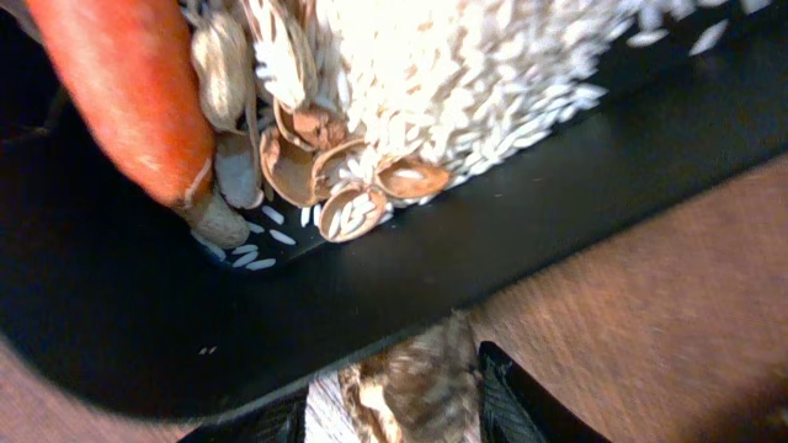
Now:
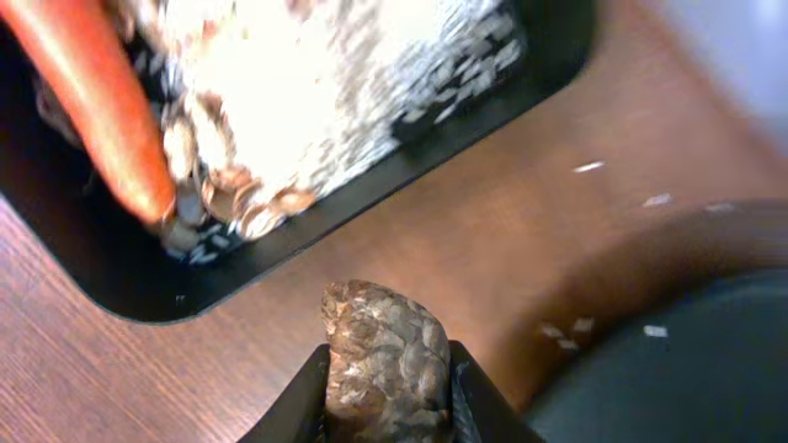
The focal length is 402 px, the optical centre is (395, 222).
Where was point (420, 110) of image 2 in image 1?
[665, 23]
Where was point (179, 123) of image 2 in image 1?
[223, 15]
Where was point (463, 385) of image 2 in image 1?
on the gripper
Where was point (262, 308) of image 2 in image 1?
hidden
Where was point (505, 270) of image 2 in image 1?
[747, 329]
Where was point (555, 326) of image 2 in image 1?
out of view
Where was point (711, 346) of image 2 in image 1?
out of view
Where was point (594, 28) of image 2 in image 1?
out of view
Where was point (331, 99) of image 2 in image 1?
out of view
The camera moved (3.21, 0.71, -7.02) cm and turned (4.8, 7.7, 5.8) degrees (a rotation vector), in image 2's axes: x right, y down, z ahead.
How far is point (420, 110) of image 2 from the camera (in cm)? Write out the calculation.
Same point in image 1: (665, 23)
Lens distortion: small
Corrected for the turn = (665, 23) rotated by (-4.8, -7.7, -5.8) degrees = (568, 55)
Shift in x = 568 - 420 = 148 px
Pixels from centre = 568 - 395 = 173 px
Depth = (focal length * move right - pixels from centre * move ahead) / shift = (402 * 3.21 - 173 * (-7.02)) / 148 = (1290.42 - (-1214.46)) / 148 = 2504.88 / 148 = 16.9 cm
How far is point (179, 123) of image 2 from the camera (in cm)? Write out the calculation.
Same point in image 1: (223, 15)
Lens distortion: small
Corrected for the turn = (223, 15) rotated by (-4.8, -7.7, -5.8) degrees = (143, 64)
Shift in y = 64 - 123 = -59 px
Pixels from centre = 64 - 222 = -158 px
Depth = (focal length * move down - pixels from centre * move ahead) / shift = (402 * 0.71 - (-158) * (-7.02)) / (-59) = (285.42 - 1109.16) / (-59) = -823.74 / (-59) = 14.0 cm
